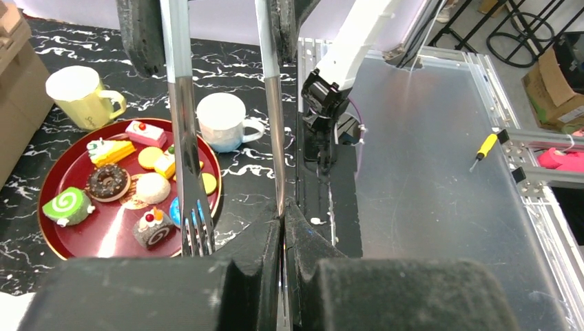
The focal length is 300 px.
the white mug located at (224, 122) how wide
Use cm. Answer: 11.4 cm
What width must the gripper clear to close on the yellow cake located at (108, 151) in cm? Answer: 4.2 cm
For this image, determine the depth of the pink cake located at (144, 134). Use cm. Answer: 56.6 cm
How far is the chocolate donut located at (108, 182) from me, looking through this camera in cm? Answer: 51.8 cm
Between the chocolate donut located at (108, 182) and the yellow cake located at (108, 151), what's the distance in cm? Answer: 6.1 cm
